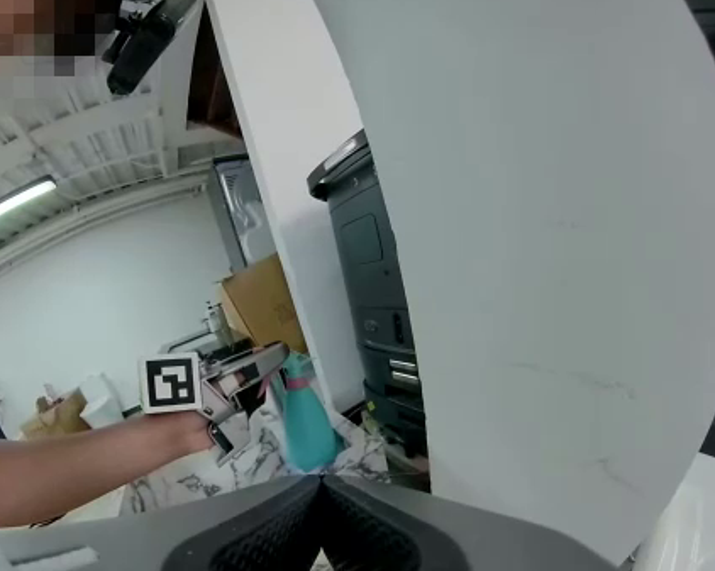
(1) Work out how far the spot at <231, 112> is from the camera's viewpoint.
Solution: roughly 212.6 centimeters
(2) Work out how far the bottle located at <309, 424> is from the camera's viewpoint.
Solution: roughly 32.7 centimeters
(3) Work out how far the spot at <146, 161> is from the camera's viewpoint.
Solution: roughly 235.3 centimeters
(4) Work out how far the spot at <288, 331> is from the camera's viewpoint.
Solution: roughly 108.0 centimeters
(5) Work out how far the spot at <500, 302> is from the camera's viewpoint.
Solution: roughly 15.4 centimeters
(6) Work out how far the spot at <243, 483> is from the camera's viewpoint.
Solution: roughly 45.7 centimeters
